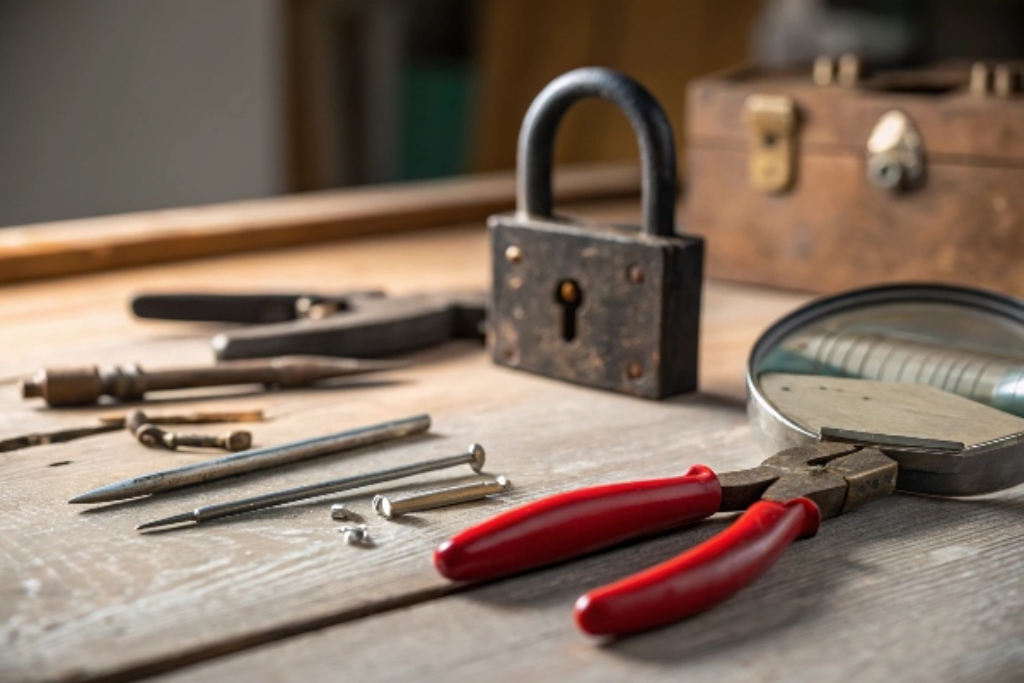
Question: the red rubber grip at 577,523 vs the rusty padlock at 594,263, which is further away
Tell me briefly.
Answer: Farther: the rusty padlock

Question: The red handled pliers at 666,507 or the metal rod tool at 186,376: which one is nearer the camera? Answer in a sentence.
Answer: The red handled pliers are nearer.

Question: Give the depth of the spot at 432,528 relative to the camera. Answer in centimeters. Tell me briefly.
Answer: Roughly 65.6cm.

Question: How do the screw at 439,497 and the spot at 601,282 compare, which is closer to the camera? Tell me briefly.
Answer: Should be the screw at 439,497.

